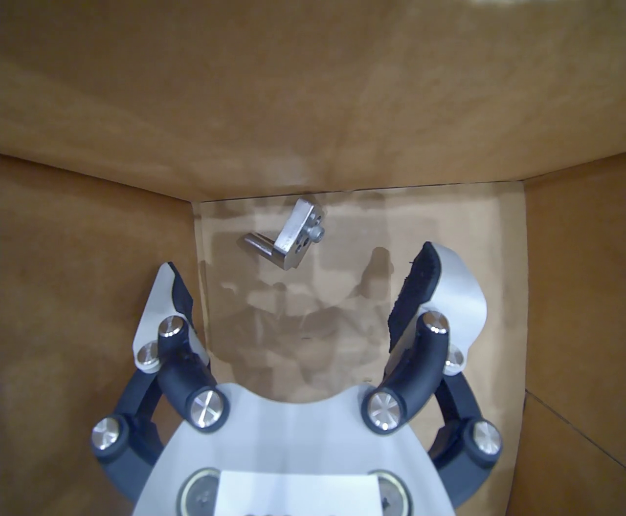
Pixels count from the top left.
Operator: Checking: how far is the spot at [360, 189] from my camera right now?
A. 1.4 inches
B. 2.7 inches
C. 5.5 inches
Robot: C.
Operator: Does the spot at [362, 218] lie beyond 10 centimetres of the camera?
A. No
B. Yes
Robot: B.
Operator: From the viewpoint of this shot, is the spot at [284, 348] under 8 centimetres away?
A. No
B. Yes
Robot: A.
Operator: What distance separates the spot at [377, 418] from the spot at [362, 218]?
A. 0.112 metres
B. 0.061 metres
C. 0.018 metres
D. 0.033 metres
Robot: A.
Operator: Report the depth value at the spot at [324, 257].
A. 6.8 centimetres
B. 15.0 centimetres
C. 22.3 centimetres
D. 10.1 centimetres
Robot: B.
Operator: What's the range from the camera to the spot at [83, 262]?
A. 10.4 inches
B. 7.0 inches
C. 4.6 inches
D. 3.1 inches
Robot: D.
